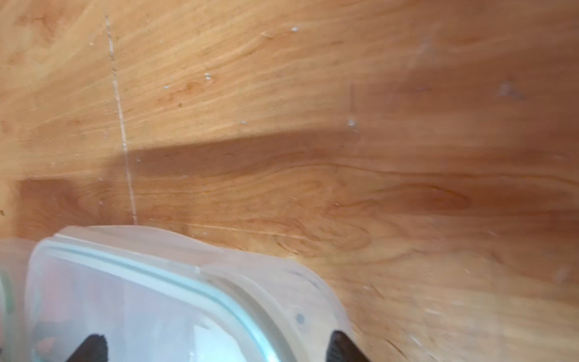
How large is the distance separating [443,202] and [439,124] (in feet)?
0.09

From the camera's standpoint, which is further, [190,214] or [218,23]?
[190,214]

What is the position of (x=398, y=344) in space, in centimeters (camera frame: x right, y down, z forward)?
(4.2, 6.1, 15.1)

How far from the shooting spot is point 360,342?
0.16 metres

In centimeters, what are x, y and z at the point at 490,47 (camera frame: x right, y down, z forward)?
(6.7, -4.3, 13.0)

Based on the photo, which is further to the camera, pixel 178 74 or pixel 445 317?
pixel 178 74

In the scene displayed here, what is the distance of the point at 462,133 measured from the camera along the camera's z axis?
13.5cm

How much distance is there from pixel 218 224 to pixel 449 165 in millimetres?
117

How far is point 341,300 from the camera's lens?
0.16 metres

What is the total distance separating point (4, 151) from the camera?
1.168 feet

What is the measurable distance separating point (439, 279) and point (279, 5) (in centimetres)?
13.3

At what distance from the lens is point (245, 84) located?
177mm

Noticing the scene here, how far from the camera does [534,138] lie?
0.417ft

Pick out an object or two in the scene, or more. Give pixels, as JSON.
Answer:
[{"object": "divided lunch box", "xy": [164, 299]}]

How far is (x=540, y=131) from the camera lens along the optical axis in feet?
0.41

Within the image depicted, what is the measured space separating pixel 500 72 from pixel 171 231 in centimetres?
18.3

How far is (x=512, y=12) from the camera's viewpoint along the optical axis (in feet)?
0.42

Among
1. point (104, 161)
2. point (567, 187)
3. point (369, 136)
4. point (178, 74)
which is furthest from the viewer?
point (104, 161)
